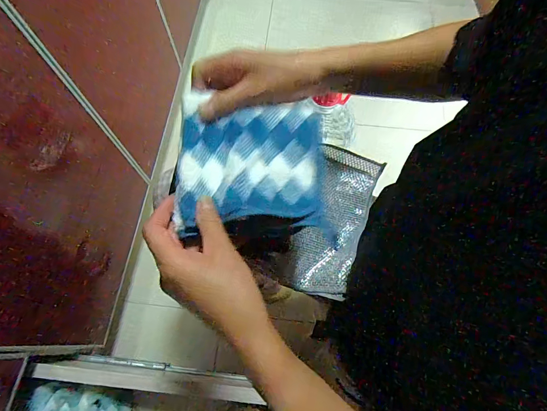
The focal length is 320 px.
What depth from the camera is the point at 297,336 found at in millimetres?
376

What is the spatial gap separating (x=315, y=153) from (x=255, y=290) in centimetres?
24.3

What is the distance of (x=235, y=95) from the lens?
0.320 m

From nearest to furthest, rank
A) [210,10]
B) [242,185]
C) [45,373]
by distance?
1. [242,185]
2. [210,10]
3. [45,373]

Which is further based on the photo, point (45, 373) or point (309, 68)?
point (45, 373)

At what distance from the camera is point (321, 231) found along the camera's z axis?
43.7 cm

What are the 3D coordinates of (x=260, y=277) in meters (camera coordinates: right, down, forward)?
(-0.017, 0.093, 0.414)

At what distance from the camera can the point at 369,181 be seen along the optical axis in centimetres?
44.5

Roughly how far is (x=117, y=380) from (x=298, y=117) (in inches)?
19.10

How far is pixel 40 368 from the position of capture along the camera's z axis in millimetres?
499

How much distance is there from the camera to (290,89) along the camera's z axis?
0.325 m

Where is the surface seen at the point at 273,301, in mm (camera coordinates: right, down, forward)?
(0, 119, 400)

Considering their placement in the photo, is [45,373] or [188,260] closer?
[188,260]

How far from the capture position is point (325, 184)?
449 millimetres

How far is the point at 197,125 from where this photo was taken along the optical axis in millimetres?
318

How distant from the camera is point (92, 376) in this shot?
50.1 centimetres

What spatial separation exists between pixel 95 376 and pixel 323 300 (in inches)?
15.21

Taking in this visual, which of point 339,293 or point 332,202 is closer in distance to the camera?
point 339,293

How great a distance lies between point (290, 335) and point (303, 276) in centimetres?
7.5

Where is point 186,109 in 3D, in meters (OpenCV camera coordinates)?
(-0.089, -0.098, 0.329)

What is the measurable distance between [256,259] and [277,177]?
0.511ft

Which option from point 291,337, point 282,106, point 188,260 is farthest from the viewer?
point 291,337

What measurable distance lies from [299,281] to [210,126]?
222mm
